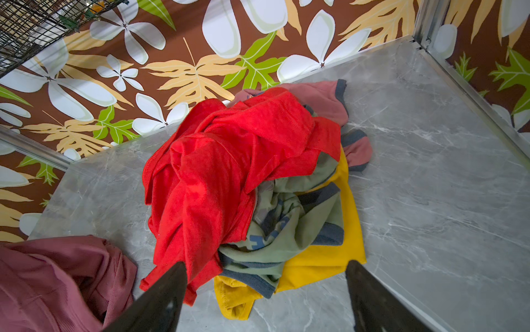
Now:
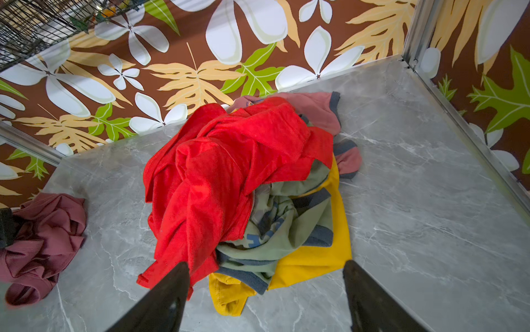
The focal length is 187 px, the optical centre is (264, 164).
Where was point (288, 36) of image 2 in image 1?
[288, 23]
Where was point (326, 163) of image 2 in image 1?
[333, 155]
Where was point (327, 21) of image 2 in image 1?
[330, 3]
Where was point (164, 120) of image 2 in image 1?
[166, 120]
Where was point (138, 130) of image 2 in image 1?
[141, 132]
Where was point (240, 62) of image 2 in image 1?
[239, 55]
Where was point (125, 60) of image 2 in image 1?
[123, 60]
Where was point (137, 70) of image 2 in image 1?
[136, 70]
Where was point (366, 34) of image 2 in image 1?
[372, 15]
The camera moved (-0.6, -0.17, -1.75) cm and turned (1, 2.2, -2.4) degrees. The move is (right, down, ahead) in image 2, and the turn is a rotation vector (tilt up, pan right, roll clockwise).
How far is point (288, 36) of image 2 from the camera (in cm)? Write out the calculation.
In image 1: (288, 23)
Lens distortion: small, but non-square pixels can throw off triangulation
Depth ≈ 42.7 cm
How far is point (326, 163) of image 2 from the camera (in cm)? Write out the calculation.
In image 1: (333, 155)
Lens distortion: small
With the camera's turn undone = (333, 155) rotated by (-1, -2.2, 2.4) degrees = (325, 161)
Parallax in y = 161 - 163 = -2 px, too small to triangulate
Depth ≈ 27.6 cm
